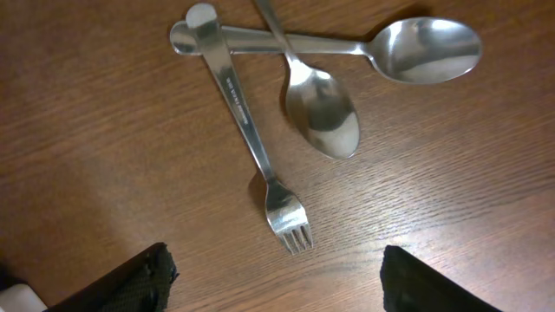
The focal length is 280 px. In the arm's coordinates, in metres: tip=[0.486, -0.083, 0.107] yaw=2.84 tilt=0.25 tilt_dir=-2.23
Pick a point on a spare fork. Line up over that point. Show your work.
Spare fork: pixel (260, 165)
Spot straight below the gripper: (262, 174)
Error right in the image: about -0.002 m
Error up in the image: about 0.006 m
Image right, in the arm's axes = (cos(yaw), sin(yaw)) = (cos(2.84), sin(2.84)) = (-0.955, 0.297)
Image up, in the arm's axes = (-sin(yaw), cos(yaw)) = (-0.297, -0.955)
Move = error right * image right + error up * image up = -0.002 * (-0.955, 0.297) + 0.006 * (-0.297, -0.955) = (0.000, -0.006) m
Goal = tip + move = (0.486, -0.083) + (0.000, -0.006) = (0.486, -0.089) m
Distance to move = sqrt(0.000^2 + (-0.006)^2) = 0.006 m
Lined up before the move (within 0.02 m)? 0.006 < 0.02, so yes
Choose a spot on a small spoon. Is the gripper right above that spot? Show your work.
Small spoon: pixel (323, 108)
Spot straight below the gripper: (262, 174)
Error right in the image: about 0.037 m
Error up in the image: about 0.046 m
Image right, in the arm's axes = (cos(yaw), sin(yaw)) = (cos(2.84), sin(2.84)) = (-0.955, 0.297)
Image up, in the arm's axes = (-sin(yaw), cos(yaw)) = (-0.297, -0.955)
Move = error right * image right + error up * image up = 0.037 * (-0.955, 0.297) + 0.046 * (-0.297, -0.955) = (-0.049, -0.033) m
Goal = tip + move = (0.486, -0.083) + (-0.049, -0.033) = (0.437, -0.116) m
Distance to move = sqrt((-0.049)^2 + (-0.033)^2) = 0.059 m
Lined up (within 0.02 m)? 0.059 >= 0.02, so no
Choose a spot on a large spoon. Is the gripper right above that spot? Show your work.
Large spoon: pixel (416, 49)
Spot straight below the gripper: (262, 174)
Error right in the image: about 0.100 m
Error up in the image: about 0.085 m
Image right, in the arm's axes = (cos(yaw), sin(yaw)) = (cos(2.84), sin(2.84)) = (-0.955, 0.297)
Image up, in the arm's axes = (-sin(yaw), cos(yaw)) = (-0.297, -0.955)
Move = error right * image right + error up * image up = 0.100 * (-0.955, 0.297) + 0.085 * (-0.297, -0.955) = (-0.121, -0.051) m
Goal = tip + move = (0.486, -0.083) + (-0.121, -0.051) = (0.365, -0.134) m
Distance to move = sqrt((-0.121)^2 + (-0.051)^2) = 0.131 m
Lined up (within 0.02 m)? 0.131 >= 0.02, so no
